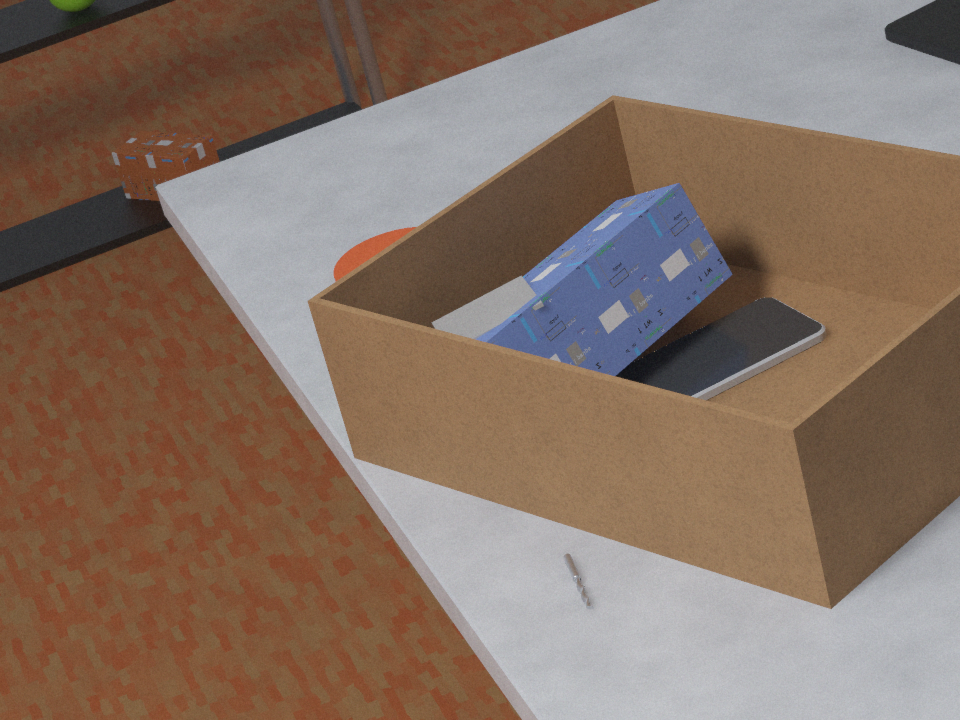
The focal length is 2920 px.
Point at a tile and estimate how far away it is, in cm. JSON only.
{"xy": [488, 310], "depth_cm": 186.6}
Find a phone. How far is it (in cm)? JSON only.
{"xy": [728, 350], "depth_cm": 190.2}
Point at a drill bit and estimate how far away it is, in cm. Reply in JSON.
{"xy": [577, 580], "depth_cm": 172.0}
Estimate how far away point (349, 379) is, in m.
1.874
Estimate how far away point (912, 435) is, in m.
1.666
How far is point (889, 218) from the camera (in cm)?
188.8
